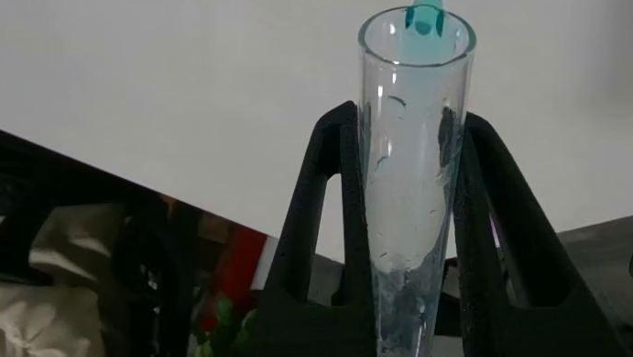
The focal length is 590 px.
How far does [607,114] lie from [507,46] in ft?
0.18

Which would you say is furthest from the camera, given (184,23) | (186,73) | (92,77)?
(92,77)

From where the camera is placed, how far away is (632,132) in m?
0.23

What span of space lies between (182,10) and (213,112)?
0.284 ft

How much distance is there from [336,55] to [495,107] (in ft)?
0.23

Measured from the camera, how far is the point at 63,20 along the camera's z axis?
0.28m

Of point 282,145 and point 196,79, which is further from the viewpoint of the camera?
point 282,145

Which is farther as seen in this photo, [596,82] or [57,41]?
[57,41]

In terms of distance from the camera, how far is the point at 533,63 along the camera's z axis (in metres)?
0.21

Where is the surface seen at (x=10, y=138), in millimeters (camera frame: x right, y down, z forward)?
(-563, -76, 1122)

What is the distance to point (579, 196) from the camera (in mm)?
293

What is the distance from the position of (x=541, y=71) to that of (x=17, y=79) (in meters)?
0.30

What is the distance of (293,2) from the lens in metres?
0.22

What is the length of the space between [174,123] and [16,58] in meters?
0.09

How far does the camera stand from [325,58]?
0.813ft

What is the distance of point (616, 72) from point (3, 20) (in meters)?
0.28

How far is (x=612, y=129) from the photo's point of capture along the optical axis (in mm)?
235

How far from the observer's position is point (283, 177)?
385 mm

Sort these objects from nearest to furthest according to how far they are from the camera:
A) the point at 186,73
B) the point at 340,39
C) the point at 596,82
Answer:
1. the point at 596,82
2. the point at 340,39
3. the point at 186,73

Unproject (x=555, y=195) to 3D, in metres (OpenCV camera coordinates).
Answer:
(0.124, 0.009, 0.298)

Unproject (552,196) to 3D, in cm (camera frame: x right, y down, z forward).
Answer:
(12.4, 1.0, 30.2)

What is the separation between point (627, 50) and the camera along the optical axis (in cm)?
19.2
